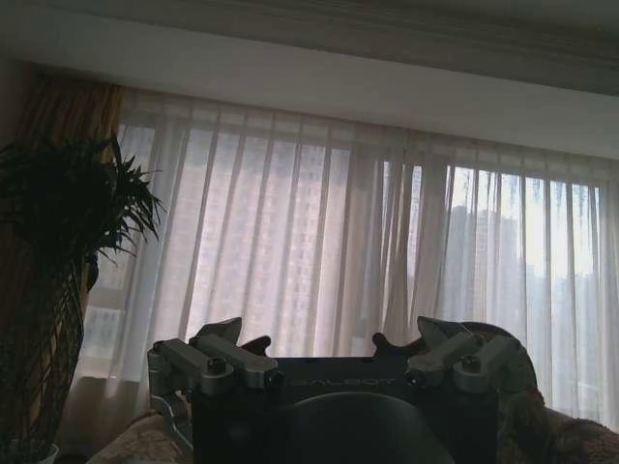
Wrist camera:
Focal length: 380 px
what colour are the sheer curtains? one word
White
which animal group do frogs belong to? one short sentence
Frogs are amphibians.
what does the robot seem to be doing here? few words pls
No clear task, gripper looks idle
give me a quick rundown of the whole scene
A dim room is seen from a low angle, with a dark gripper in the foreground and its jaws apart. Behind it, sheer curtains hang over wide windows, with tall buildings faintly visible outside. A leafy plant stands on the left, and patterned, brownish furniture or fabric shows along the bottom.
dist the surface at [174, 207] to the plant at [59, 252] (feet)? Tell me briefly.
roughly 2.9ft
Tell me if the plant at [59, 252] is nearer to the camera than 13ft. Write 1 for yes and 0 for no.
1
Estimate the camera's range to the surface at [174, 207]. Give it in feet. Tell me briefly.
The surface at [174, 207] sits about 8.1ft away.
